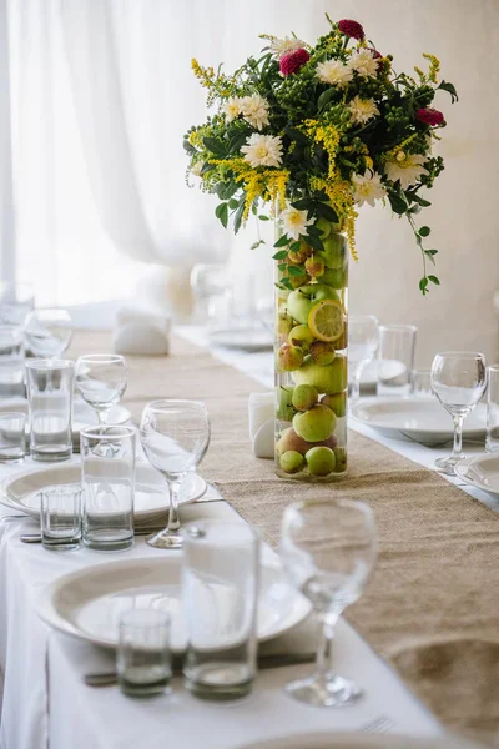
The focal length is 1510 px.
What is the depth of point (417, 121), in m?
1.89
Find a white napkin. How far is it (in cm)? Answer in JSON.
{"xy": [262, 423], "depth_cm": 209.4}
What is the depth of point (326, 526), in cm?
132.0
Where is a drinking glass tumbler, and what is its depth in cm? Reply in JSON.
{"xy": [220, 608], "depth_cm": 132.0}
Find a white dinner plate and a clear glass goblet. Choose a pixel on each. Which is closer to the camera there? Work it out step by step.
White dinner plate: at (157, 589), depth: about 153.2 cm
Clear glass goblet: at (328, 581), depth: about 130.7 cm
Depths: 130.7 < 153.2
Closer to the camera: clear glass goblet
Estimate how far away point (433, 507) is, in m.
1.84
